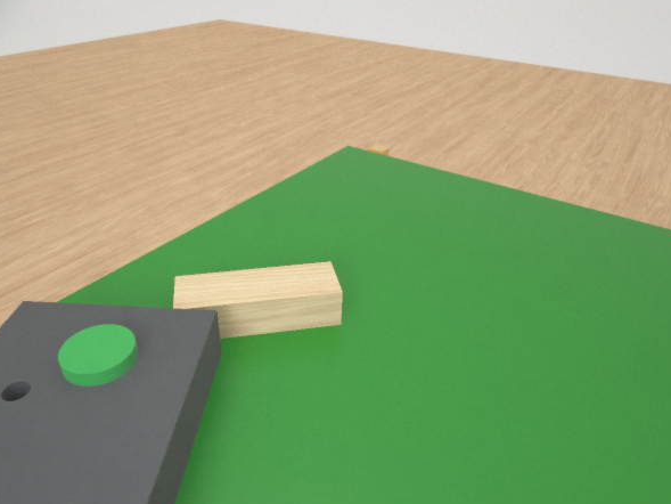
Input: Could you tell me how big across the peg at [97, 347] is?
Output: 0.048 meters
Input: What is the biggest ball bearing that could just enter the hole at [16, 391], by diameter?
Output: 0.016 meters
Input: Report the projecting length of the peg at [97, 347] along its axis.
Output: 0.010 meters
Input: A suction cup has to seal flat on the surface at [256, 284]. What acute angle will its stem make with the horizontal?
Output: 90 deg
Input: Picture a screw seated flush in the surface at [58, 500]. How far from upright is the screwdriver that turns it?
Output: 0 deg
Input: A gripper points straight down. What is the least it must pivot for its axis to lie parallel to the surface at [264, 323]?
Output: 0 deg
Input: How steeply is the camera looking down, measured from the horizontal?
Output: 32 deg
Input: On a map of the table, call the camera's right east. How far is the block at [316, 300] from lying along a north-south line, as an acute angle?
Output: 76 deg
